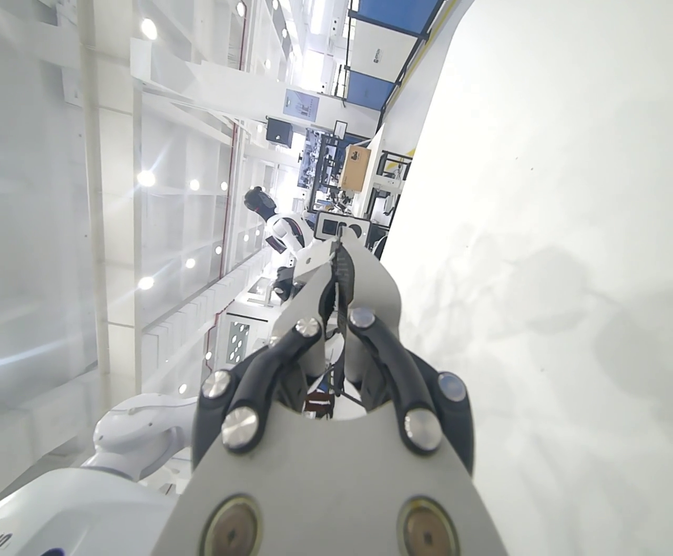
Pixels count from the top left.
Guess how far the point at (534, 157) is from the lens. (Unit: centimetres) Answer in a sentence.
From the viewpoint of this photo, the point at (534, 157) is 20.2 centimetres away.
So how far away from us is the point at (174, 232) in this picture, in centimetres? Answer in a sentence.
The depth of the point at (174, 232) is 401.4 centimetres.
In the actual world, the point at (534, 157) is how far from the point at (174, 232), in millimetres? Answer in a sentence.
Taking depth into account, the point at (534, 157) and the point at (174, 232) are 4891 millimetres apart.
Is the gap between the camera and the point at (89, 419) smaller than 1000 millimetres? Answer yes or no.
No.
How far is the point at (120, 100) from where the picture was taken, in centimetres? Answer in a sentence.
In camera coordinates, the point at (120, 100) has a depth of 249.8 centimetres.
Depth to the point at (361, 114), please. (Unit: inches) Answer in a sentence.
From where the picture was taken, the point at (361, 114) is about 170.2 inches away.
